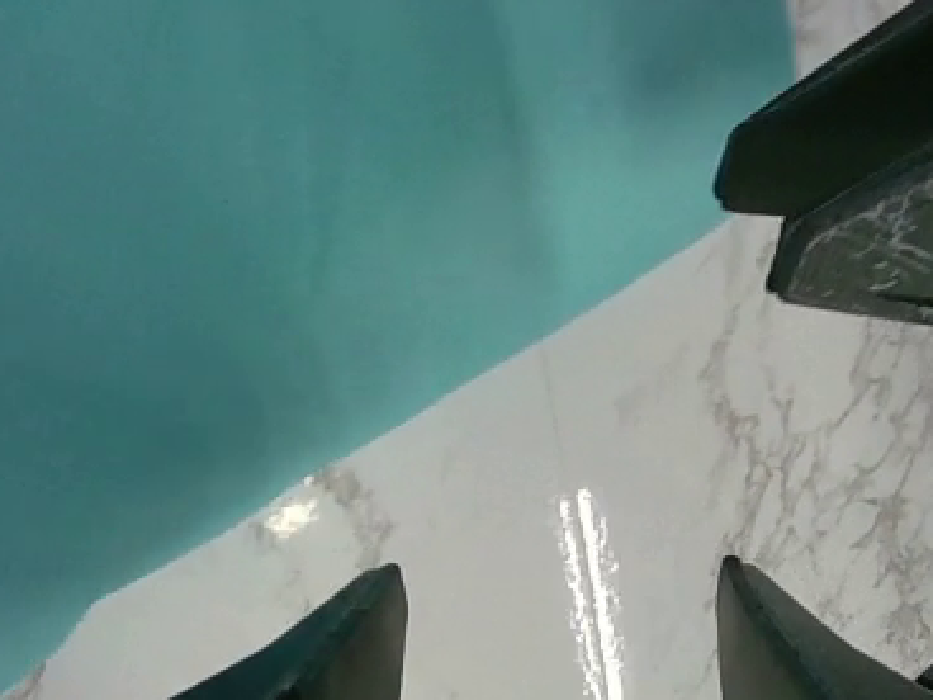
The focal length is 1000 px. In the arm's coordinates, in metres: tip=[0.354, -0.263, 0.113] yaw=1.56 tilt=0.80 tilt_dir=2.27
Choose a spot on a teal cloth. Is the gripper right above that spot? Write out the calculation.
Teal cloth: pixel (166, 163)
Going straight down, the gripper lands at: (299, 418)
Offset right in the image: about -0.022 m
Offset up in the image: about 0.056 m
Image right, in the arm's axes = (cos(yaw), sin(yaw)) = (cos(1.56), sin(1.56)) = (0.011, 1.000)
Image up, in the arm's axes = (-sin(yaw), cos(yaw)) = (-1.000, 0.011)
Move = offset right * image right + offset up * image up = -0.022 * (0.011, 1.000) + 0.056 * (-1.000, 0.011) = (-0.056, -0.021) m
New position = tip + move = (0.354, -0.263) + (-0.056, -0.021) = (0.298, -0.284) m
Distance to move = sqrt((-0.056)^2 + (-0.021)^2) = 0.060 m
Lined up (within 0.02 m)? 0.060 >= 0.02, so no
